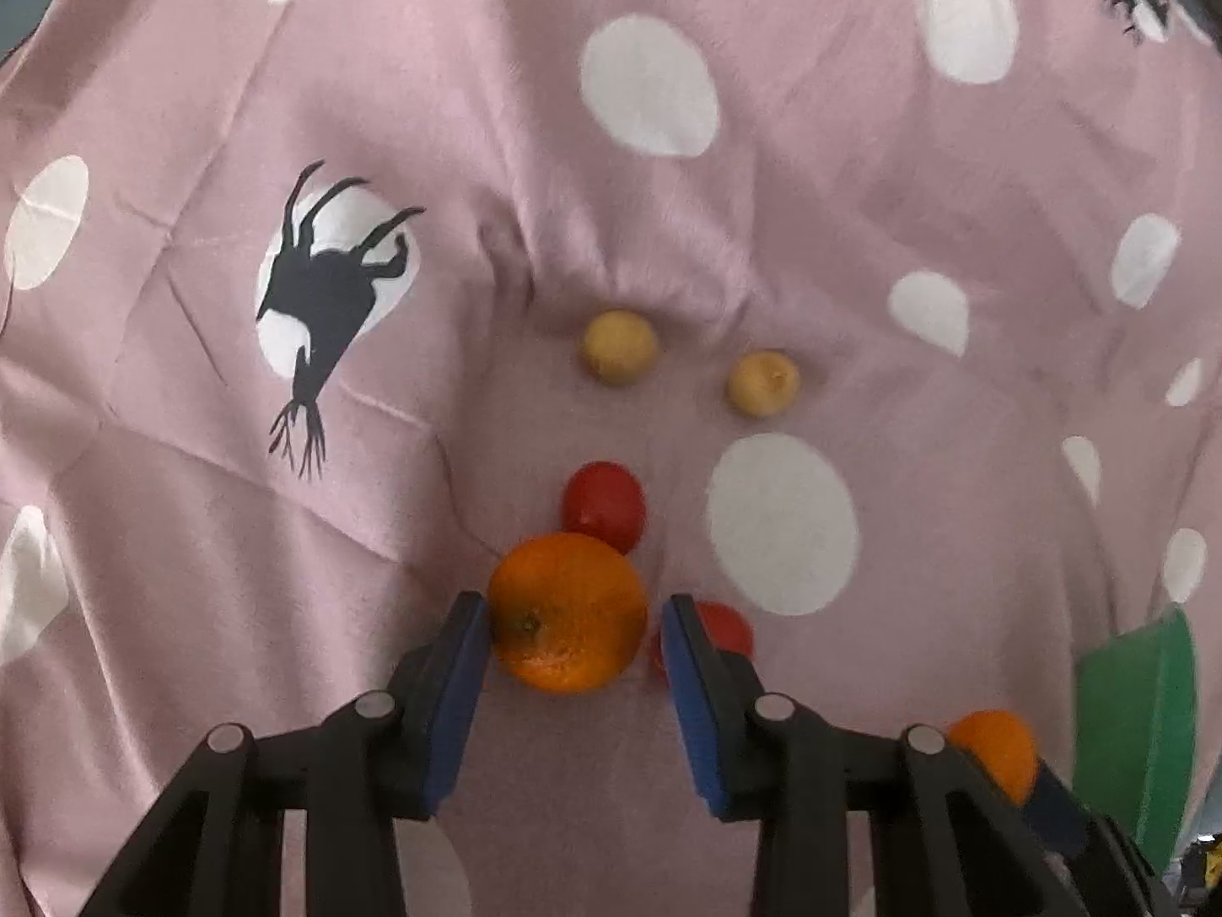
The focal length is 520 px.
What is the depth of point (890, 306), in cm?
23.3
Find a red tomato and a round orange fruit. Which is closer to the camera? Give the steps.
Red tomato: pixel (604, 499), depth: about 14.9 cm
Round orange fruit: pixel (566, 598), depth: about 11.9 cm
Comparison: 11.9 < 14.9
Answer: round orange fruit
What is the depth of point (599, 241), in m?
0.16
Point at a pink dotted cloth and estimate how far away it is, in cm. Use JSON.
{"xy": [903, 160], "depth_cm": 17.8}
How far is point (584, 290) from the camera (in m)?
0.17
